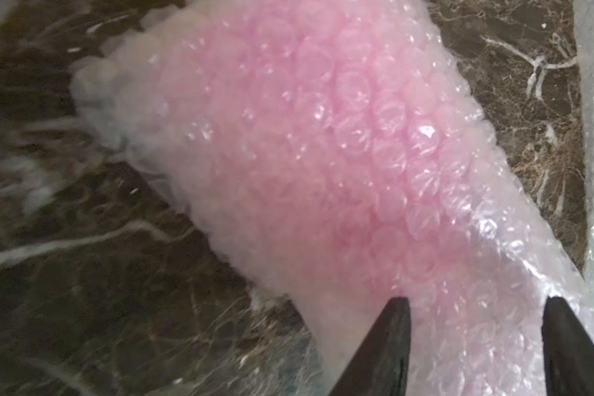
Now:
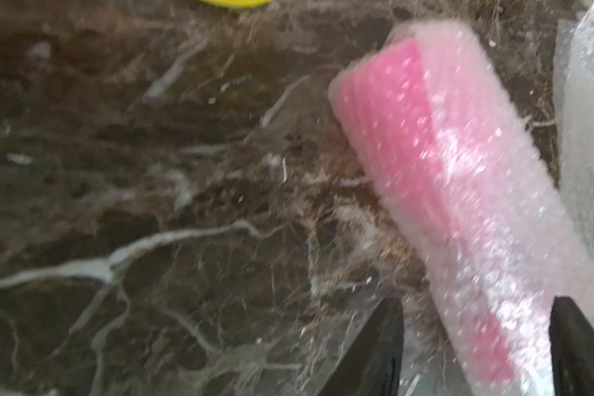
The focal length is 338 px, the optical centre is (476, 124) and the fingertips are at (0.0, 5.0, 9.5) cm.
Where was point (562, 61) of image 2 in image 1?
out of view
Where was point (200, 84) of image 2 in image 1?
[51, 24]
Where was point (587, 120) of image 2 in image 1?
out of view
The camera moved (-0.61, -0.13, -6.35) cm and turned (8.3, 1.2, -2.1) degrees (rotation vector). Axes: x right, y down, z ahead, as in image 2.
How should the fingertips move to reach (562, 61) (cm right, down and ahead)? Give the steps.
Match in image 1: out of view, so can't triangulate
Depth ≈ 30.7 cm
Right of the camera ≈ 7.9 cm
Down from the camera ≈ -5.3 cm
Offset = (right, down, depth) - fingertips = (7.9, -5.3, 30.7) - (0.0, 5.0, 9.5) = (7.9, -10.3, 21.2) cm
Is that point where the fingertips would close? no
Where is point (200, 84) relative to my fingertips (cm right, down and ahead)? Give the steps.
Match in image 1: (51, 24)
Lens distortion: small
Without the rotation = (51, 24) rotated by (-8.3, -1.2, 2.1) degrees = (51, 58)
Parallax in x = 51 - 200 = -149 px
Pixels from centre = 51 - 476 = -425 px
Depth = (focal length · move right - pixels from centre · move ahead) / parallax = (338 · (-0.61) - (-425) · (-6.35)) / (-149) = (-206.18 - 2698.75) / (-149) = -2904.93 / (-149) = 19.5 cm
Right of the camera = (x - centre x) · depth / focal length = (200 - 476) · 19.5 / 338 = -15.9 cm
Down from the camera = (y - centre y) · depth / focal length = (84 - 124) · 19.5 / 338 = -2.3 cm
Offset = (right, down, depth) - fingertips = (-15.9, -2.3, 19.5) - (0.0, 5.0, 9.5) = (-15.9, -7.3, 10.0) cm
Is that point where the fingertips would close? no
